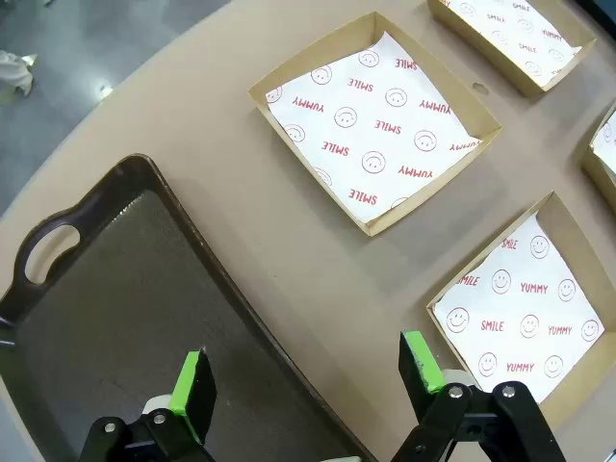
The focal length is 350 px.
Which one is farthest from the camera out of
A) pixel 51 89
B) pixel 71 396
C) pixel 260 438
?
pixel 51 89

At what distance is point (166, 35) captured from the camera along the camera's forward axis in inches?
41.45

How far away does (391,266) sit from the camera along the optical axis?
0.240m

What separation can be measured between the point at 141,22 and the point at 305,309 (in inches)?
55.03

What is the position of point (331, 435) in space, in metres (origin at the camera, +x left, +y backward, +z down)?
(-0.018, -0.221, 0.143)

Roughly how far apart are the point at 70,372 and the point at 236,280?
19.0cm

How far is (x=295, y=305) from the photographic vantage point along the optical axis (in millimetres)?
243

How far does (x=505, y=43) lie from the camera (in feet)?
0.846

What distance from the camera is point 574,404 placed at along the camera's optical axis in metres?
0.183

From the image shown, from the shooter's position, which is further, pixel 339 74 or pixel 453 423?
pixel 339 74

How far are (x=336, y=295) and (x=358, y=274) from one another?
0.021 metres

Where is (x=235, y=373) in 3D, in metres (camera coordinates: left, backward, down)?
(0.052, -0.236, 0.100)

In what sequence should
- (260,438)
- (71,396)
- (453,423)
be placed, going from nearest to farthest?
1. (453,423)
2. (260,438)
3. (71,396)

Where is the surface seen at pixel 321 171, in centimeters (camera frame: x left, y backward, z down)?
(-1.1, -25.5, -4.7)

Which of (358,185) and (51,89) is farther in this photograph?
(51,89)

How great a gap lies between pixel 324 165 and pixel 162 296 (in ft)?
0.527

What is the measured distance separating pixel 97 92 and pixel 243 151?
116.0 cm

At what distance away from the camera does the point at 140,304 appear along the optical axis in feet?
0.830

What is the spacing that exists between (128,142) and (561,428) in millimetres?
457

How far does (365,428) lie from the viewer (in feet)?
0.731

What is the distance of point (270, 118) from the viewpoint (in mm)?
250

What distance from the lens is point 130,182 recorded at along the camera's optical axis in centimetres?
26.6

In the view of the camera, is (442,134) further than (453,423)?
Yes
